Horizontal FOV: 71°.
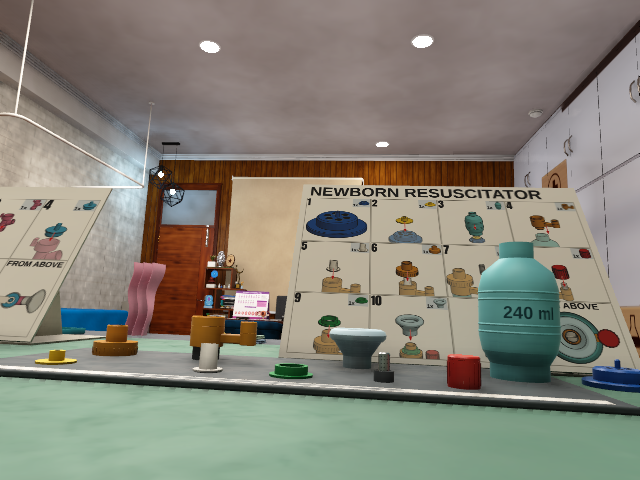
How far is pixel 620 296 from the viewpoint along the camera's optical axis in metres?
3.691

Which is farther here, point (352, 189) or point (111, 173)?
point (111, 173)

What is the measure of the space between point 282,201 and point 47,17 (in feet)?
12.050

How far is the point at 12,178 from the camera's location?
442.2 centimetres

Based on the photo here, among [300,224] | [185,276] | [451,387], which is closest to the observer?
[451,387]

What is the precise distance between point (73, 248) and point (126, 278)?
20.721 feet

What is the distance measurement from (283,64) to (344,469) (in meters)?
4.569

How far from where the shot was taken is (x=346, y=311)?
0.583m

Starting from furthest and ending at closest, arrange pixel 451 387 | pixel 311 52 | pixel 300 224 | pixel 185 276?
pixel 185 276 → pixel 311 52 → pixel 300 224 → pixel 451 387

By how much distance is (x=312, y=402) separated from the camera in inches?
12.36

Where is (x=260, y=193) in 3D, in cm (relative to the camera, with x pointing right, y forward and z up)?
(-89.8, 682.5, 70.1)

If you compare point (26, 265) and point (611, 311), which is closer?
point (611, 311)

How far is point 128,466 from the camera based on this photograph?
176mm

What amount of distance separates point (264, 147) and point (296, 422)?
21.652ft

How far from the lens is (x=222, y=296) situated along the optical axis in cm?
627.2

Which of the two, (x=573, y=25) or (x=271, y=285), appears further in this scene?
(x=271, y=285)

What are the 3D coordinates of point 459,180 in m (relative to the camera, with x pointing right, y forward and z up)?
(2.035, 6.601, 0.868)

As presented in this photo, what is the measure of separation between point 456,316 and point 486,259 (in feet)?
0.341

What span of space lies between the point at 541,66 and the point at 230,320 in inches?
148.80

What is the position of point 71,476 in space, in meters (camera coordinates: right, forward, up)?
(-0.090, 0.164, -0.086)

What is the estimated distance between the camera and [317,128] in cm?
587.2

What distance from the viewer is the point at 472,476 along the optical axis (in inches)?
7.12

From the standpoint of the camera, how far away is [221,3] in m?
3.529
